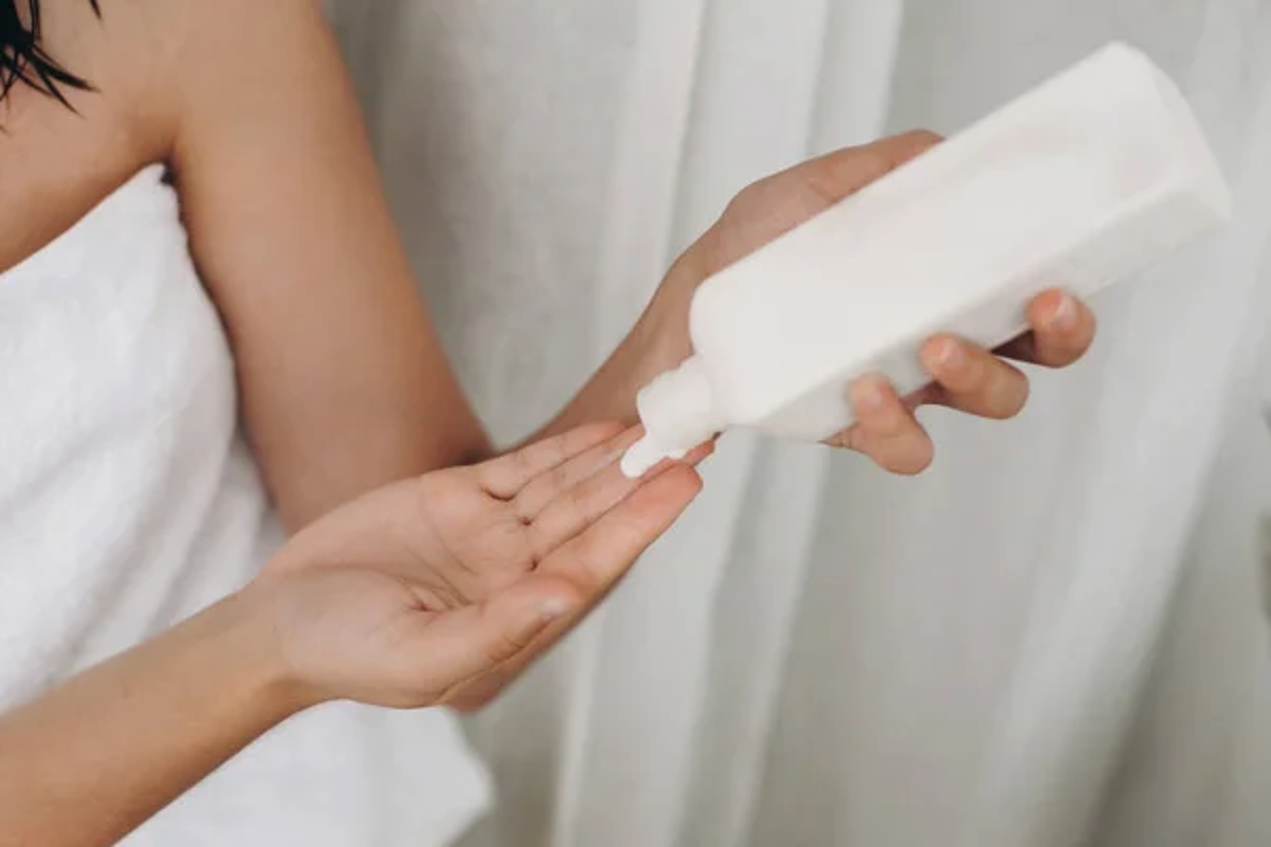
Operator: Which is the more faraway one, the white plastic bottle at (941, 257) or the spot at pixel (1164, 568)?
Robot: the spot at pixel (1164, 568)
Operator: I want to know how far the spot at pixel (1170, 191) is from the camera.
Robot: 63.6 centimeters
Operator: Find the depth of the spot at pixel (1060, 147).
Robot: 65.7 centimeters
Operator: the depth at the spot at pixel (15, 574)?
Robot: 93.5 centimeters
